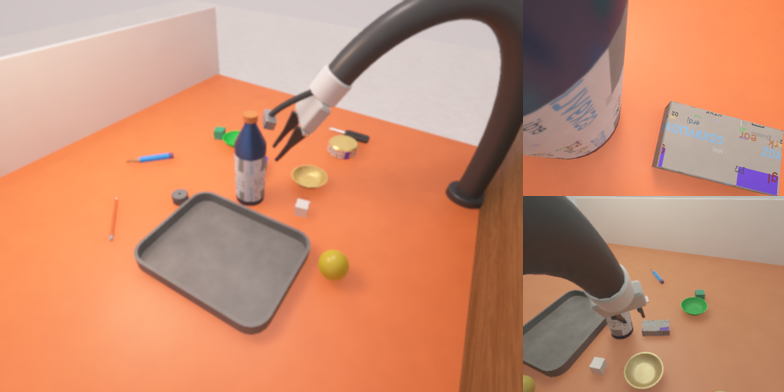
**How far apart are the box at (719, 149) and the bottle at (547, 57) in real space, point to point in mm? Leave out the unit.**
143

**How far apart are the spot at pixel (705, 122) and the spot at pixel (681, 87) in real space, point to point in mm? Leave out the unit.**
40

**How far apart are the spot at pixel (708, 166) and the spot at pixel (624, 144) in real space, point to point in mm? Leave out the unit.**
59

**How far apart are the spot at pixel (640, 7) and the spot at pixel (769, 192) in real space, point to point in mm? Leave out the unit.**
166

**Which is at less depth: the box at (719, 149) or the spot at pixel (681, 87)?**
box at (719, 149)

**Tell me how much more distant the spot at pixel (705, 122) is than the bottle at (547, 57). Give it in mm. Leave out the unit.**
130

